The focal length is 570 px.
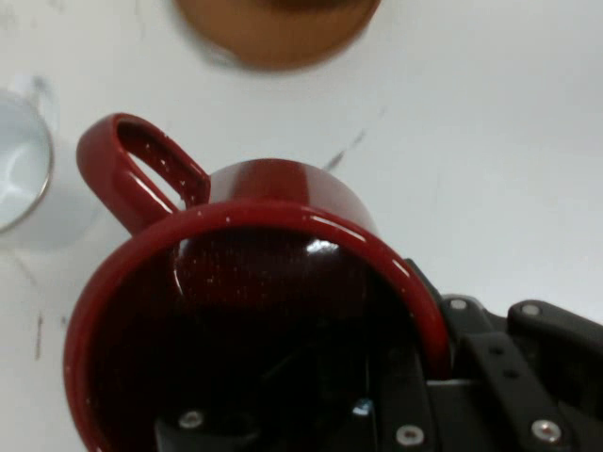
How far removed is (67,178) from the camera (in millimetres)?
379

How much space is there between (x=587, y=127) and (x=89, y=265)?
0.337 m

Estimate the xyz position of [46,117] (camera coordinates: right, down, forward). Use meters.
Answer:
(-0.174, -0.074, 0.391)

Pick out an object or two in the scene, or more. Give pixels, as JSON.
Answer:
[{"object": "red mug", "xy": [253, 310]}]

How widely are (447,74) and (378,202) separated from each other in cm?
10.0

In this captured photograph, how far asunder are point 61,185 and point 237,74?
13.8cm

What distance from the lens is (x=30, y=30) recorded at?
0.404 metres

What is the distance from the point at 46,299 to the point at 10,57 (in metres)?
0.172

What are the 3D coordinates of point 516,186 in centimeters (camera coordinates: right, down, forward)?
(13.9, -2.5, 37.1)

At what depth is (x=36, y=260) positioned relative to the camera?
0.374 metres

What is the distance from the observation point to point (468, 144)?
0.377 meters

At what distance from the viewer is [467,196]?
14.62 inches

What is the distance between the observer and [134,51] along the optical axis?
0.399 metres

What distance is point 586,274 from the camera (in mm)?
359

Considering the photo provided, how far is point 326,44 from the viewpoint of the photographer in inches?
15.08
